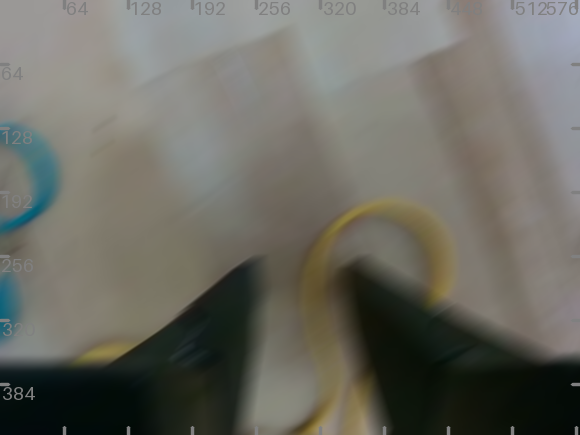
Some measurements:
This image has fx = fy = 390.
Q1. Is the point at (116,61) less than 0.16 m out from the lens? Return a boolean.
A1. true

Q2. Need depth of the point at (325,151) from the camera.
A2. 0.093 m

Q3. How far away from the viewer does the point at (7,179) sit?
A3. 0.088 m

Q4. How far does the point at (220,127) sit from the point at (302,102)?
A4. 0.020 m

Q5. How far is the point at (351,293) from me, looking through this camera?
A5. 0.096 m

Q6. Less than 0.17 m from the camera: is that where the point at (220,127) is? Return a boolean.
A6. true

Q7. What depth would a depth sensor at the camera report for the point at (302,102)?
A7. 0.091 m

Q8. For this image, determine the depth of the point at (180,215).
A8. 0.092 m

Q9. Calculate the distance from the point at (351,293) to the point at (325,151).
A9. 0.034 m

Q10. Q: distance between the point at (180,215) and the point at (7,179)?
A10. 0.041 m

